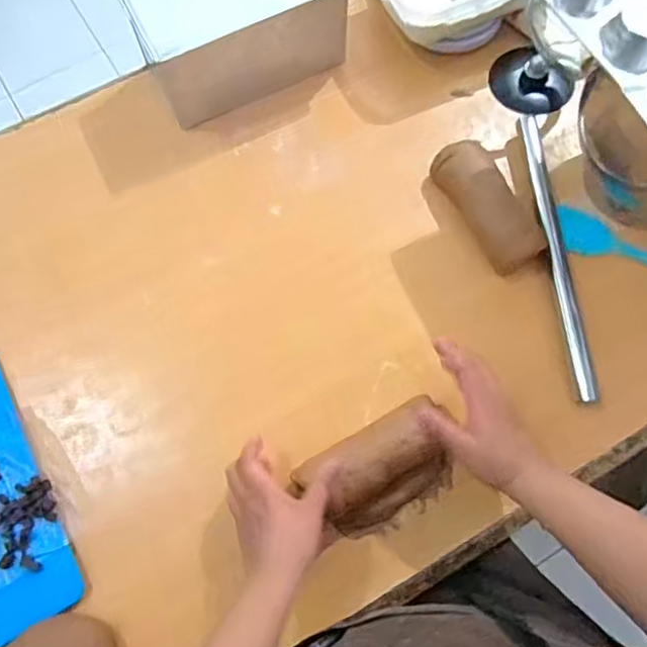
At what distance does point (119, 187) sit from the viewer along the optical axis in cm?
72.6

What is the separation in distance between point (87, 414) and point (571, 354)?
0.514m

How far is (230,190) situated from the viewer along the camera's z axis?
2.376 feet

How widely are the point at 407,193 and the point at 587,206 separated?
21.4 centimetres

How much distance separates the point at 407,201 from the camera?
0.703 m

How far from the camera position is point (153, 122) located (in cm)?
75.4

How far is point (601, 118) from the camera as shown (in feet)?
1.944

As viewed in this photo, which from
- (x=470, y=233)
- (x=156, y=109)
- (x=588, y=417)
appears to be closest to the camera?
(x=588, y=417)

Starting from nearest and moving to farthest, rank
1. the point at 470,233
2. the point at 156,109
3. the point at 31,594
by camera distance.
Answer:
the point at 31,594
the point at 470,233
the point at 156,109

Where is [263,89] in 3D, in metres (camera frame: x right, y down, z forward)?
(-0.077, -0.295, 0.752)

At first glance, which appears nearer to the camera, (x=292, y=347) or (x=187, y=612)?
(x=187, y=612)

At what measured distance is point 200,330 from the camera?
671 millimetres

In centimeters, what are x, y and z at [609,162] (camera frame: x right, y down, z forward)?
(29.0, -16.3, 61.0)

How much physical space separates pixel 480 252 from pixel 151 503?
1.483ft

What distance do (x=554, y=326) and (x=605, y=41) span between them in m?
0.273

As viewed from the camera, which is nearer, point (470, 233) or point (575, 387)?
point (575, 387)

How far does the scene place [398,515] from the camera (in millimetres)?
576

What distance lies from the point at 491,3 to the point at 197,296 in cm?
52.2

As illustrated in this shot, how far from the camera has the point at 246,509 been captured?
520 mm

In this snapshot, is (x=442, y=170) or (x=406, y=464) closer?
(x=406, y=464)

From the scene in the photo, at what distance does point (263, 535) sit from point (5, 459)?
0.298 metres

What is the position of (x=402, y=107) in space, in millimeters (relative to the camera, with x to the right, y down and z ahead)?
(102, -279, 776)

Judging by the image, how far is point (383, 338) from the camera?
65.9 cm
